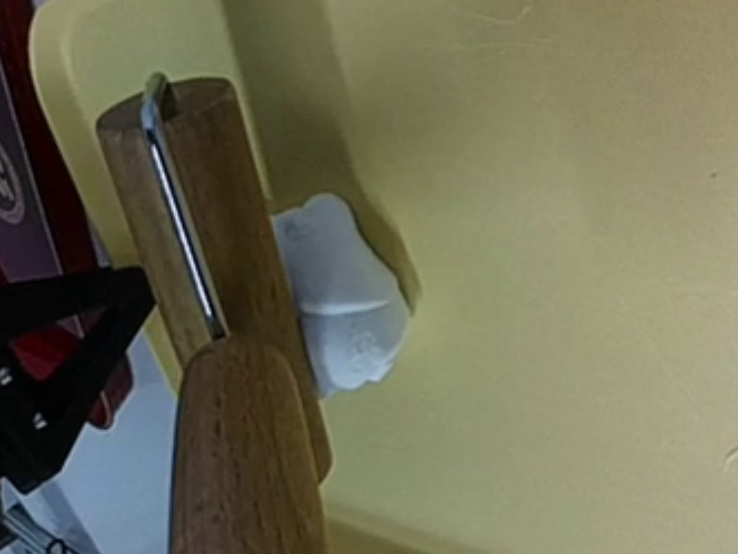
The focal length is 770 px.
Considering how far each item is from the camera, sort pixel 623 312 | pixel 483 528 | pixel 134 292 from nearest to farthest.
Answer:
pixel 623 312 < pixel 483 528 < pixel 134 292

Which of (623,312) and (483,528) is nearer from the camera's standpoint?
(623,312)

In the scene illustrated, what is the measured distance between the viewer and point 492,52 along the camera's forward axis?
0.476ft

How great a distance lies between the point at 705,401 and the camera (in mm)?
155

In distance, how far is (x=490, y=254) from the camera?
0.567 ft

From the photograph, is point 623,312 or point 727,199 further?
point 623,312

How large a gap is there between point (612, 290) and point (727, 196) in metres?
0.035

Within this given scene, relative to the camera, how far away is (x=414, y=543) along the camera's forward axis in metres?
0.261

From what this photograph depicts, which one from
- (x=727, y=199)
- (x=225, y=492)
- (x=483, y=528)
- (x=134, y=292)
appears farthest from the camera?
(x=134, y=292)

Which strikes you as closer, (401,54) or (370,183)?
(401,54)

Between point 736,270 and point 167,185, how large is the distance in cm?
11.1

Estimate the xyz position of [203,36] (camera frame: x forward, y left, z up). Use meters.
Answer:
(0.192, 0.043, 0.063)

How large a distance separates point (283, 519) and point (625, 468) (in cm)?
10.6

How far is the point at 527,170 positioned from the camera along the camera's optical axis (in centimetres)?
15.5

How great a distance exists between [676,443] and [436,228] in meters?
0.076

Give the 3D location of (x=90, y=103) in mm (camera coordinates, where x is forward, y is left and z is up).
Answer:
(243, 94, 59)

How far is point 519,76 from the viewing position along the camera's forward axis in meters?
0.145

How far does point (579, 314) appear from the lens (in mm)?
166

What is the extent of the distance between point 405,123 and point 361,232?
3.6cm

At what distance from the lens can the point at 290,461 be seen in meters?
0.119

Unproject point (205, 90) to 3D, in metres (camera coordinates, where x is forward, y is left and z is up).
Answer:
(0.153, 0.033, 0.039)

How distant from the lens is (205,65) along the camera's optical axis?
0.648ft

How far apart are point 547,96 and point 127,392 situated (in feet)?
0.875
